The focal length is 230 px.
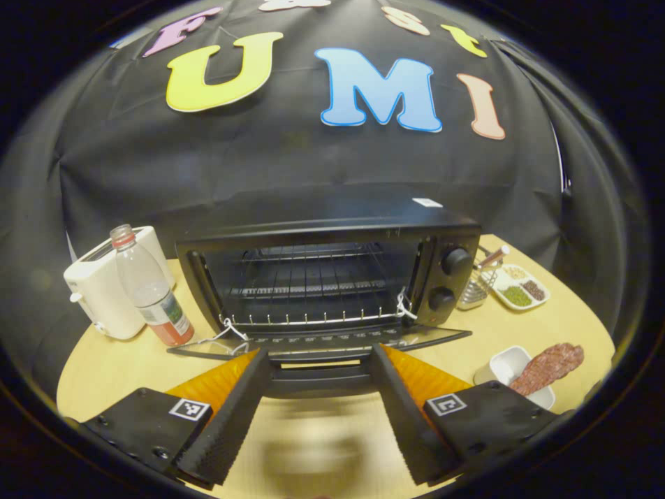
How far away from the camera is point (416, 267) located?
24.1 cm

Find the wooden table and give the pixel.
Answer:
(131, 367)

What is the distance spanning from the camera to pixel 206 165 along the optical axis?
45.3 cm

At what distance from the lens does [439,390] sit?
7.5 centimetres

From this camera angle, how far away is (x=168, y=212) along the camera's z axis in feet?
1.59

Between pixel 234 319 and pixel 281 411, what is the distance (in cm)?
15.8

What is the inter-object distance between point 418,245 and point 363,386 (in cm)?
17.3

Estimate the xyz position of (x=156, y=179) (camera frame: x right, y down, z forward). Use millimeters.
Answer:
(-465, -218, 431)

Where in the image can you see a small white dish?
[505, 364]

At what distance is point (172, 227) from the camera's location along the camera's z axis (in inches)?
20.02

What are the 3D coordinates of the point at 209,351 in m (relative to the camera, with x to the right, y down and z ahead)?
(-0.175, 0.168, 0.255)

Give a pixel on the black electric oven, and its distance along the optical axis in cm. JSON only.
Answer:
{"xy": [327, 221], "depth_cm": 22.1}

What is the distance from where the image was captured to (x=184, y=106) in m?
0.35

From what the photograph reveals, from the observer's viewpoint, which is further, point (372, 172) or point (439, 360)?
point (372, 172)

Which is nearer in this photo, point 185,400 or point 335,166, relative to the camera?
point 185,400

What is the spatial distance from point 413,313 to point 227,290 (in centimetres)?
25.2

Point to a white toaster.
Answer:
(100, 294)

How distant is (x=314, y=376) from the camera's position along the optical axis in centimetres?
13.2

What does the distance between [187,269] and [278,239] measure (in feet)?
0.38

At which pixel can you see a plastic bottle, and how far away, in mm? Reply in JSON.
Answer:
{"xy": [149, 291], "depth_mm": 200}

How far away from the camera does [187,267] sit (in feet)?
0.68

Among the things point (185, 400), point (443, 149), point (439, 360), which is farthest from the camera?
point (443, 149)
